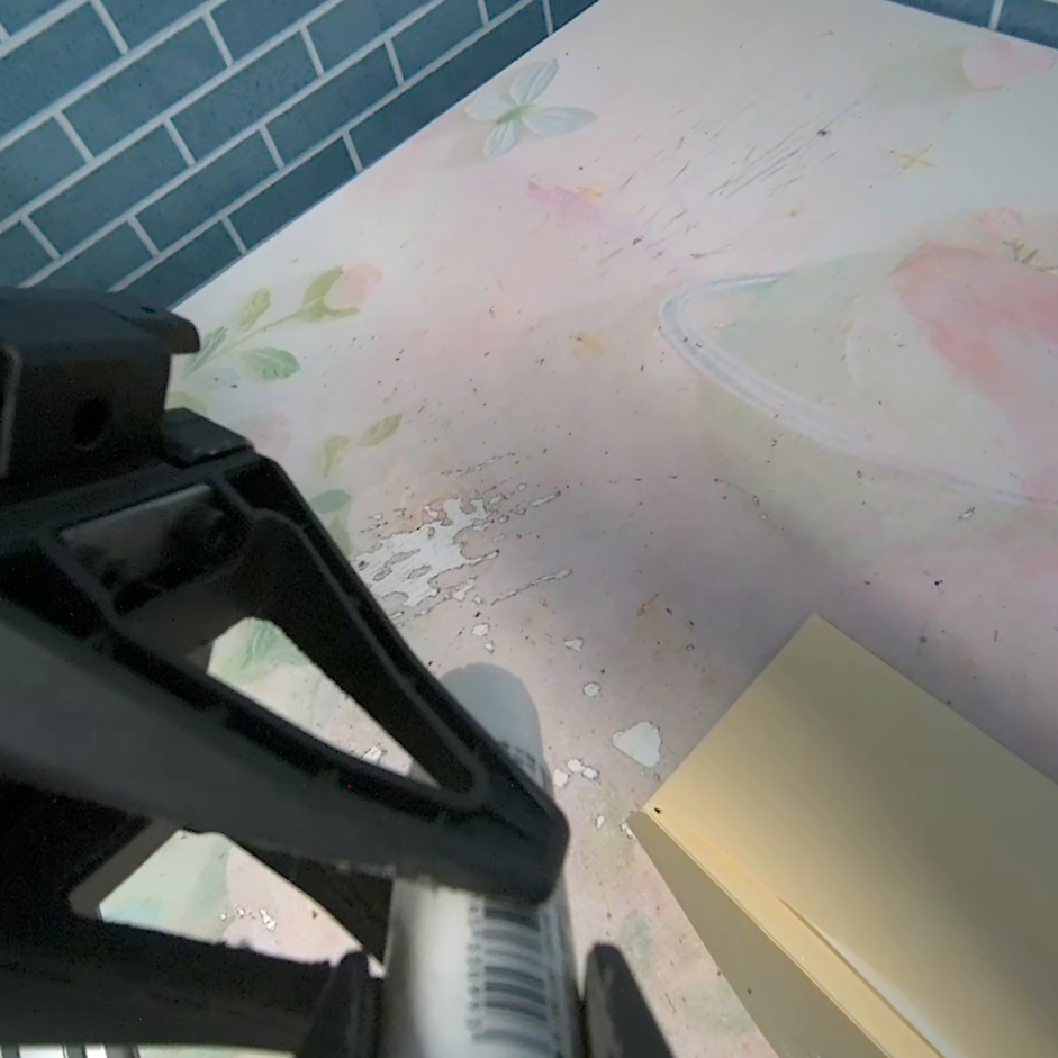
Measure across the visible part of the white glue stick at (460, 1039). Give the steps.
True size ≈ 2.2 cm
Endpoints: (379, 1039), (580, 1039)
Apparent size = 580 - 379 = 201 px
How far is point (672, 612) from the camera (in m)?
0.358
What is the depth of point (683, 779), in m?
0.319
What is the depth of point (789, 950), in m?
0.280
